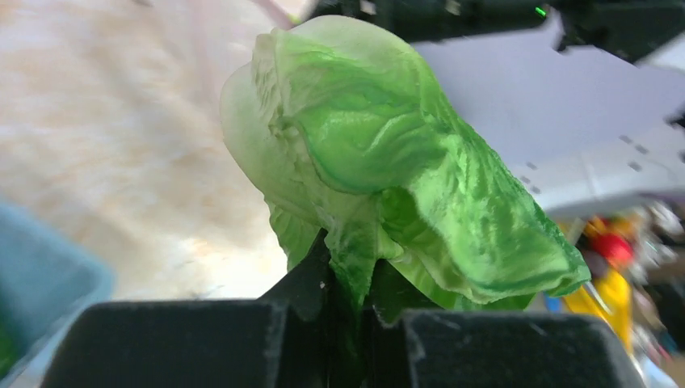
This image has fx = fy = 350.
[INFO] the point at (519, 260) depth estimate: 11.7 cm.
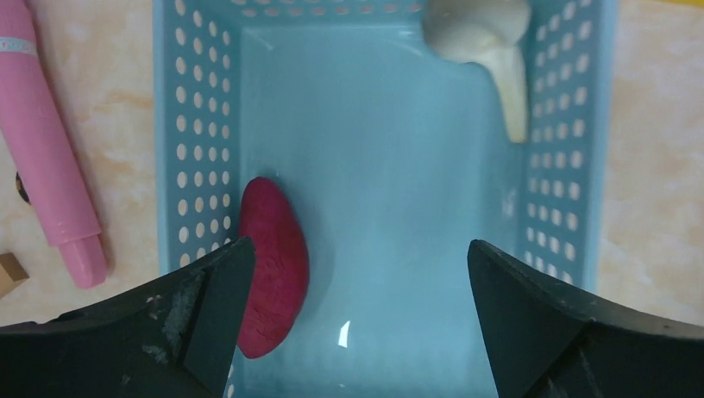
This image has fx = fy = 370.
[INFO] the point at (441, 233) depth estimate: 25.3 cm.
